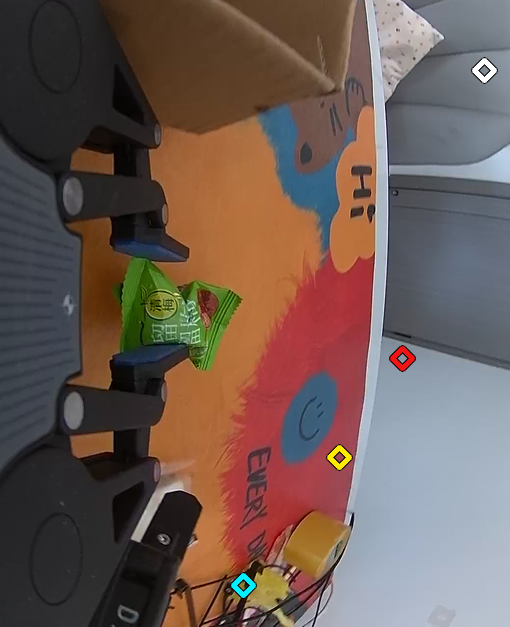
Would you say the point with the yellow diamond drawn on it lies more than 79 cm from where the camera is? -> No.
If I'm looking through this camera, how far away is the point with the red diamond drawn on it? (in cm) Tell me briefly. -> Around 167.2 cm.
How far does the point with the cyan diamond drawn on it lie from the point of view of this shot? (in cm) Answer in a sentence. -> Its depth is about 31.2 cm.
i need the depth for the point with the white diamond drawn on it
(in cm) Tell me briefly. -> Maybe 51.1 cm.
